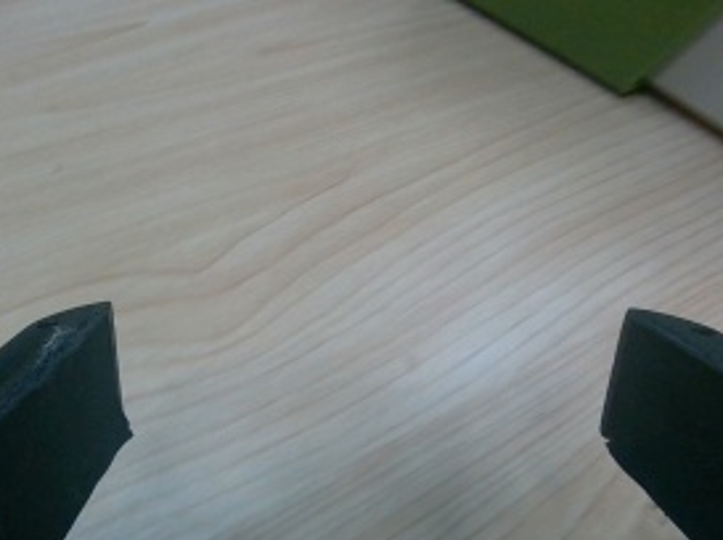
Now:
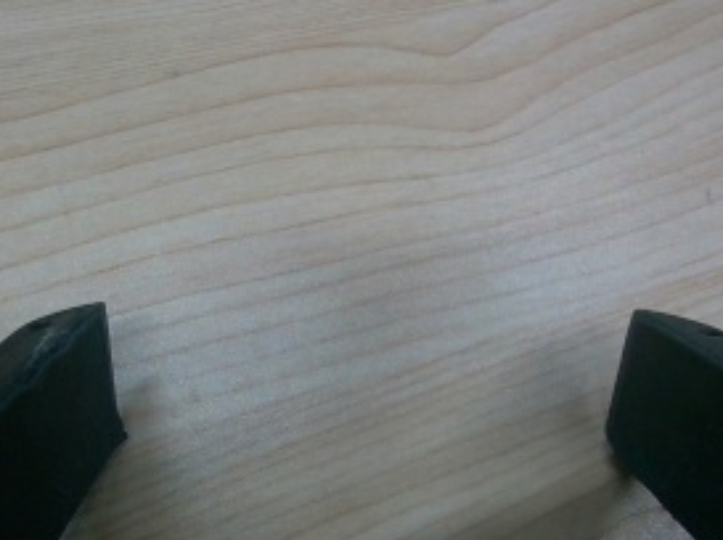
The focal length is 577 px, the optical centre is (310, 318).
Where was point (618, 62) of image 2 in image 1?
[340, 254]
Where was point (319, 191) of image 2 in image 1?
hidden
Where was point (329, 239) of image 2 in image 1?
hidden
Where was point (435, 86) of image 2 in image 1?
[188, 301]
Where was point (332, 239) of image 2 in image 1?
hidden
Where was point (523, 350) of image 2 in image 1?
[253, 537]
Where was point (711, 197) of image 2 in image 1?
[414, 362]
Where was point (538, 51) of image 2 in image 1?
[275, 256]
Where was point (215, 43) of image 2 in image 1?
[1, 293]
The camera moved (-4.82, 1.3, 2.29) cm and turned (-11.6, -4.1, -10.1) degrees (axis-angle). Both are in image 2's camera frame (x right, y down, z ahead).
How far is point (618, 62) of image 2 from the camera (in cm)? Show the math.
In image 1: (340, 254)
Lens distortion: small
With the camera's turn undone = (340, 254) rotated by (11.6, 4.1, 10.1) degrees = (406, 141)
Shift in x = 406 - 618 = -212 px
Pixels from centre = 406 - 310 = 96 px
Depth = (focal length * move right - pixels from centre * move ahead) / shift = (577 * (-4.82) - 96 * 2.29) / (-212) = (-2781.14 - 219.84) / (-212) = -3000.98 / (-212) = 14.2 cm
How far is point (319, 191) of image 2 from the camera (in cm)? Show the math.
In image 1: hidden, so can't triangulate
Depth by eye ≈ 12.2 cm
